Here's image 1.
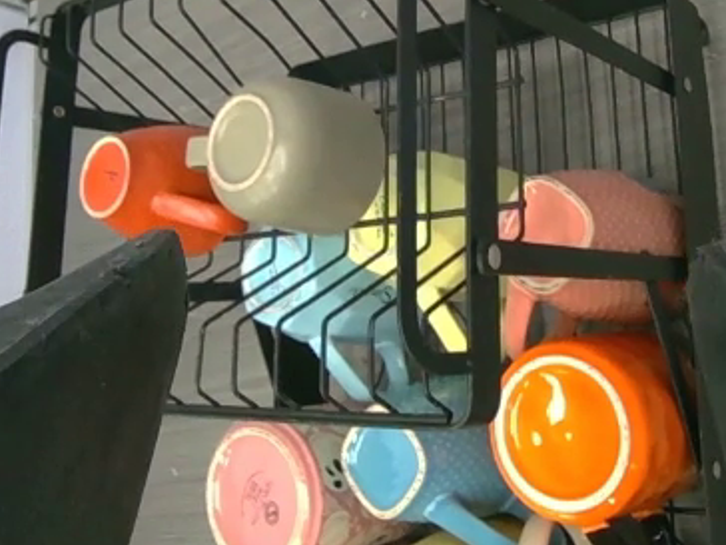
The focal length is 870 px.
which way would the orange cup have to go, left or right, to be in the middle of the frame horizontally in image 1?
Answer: Left.
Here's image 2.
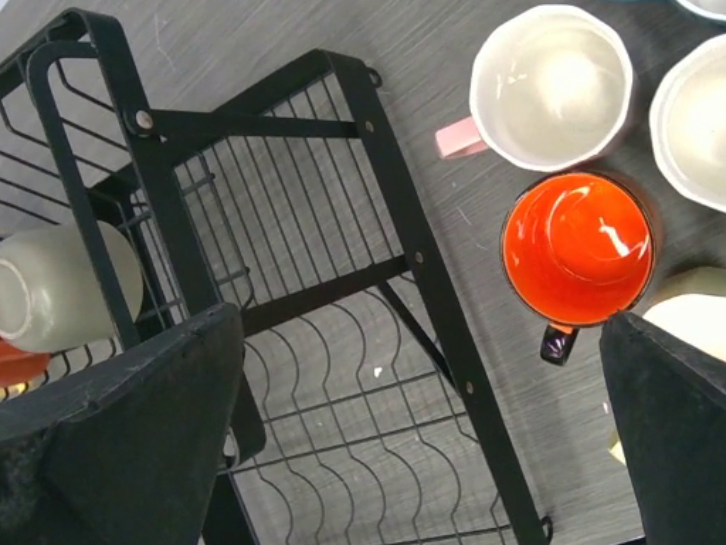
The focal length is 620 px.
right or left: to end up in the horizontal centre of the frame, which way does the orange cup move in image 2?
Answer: Left.
